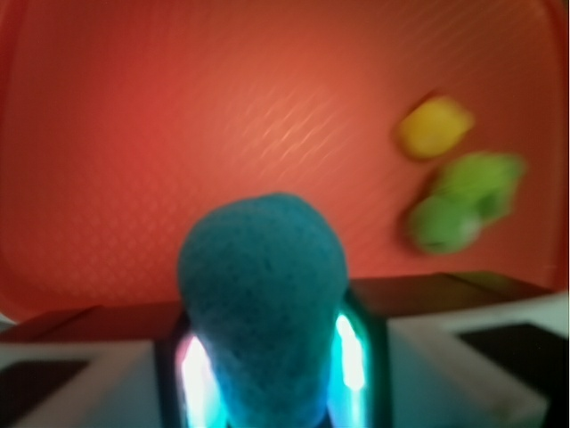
How much more distant from the viewpoint is pixel (520, 148) than pixel (500, 163)? (Unit: cm) -> around 4.0 cm
Camera-to-pixel (118, 99) range? (Unit: cm) -> around 17.8 cm
From where this photo was taken, how far away is pixel (523, 103)? (Unit: cm) -> around 19.5 cm
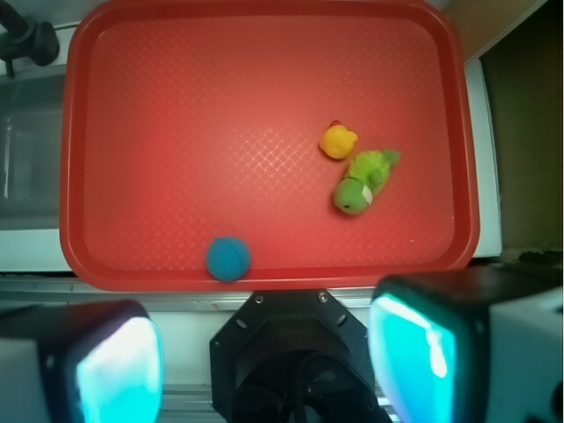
Camera-to-blue ball at (228, 258) range? (Unit: cm) -> around 26.7 cm
From where this photo was taken, how far away is pixel (122, 79)? (Unit: cm) -> around 30.4 cm
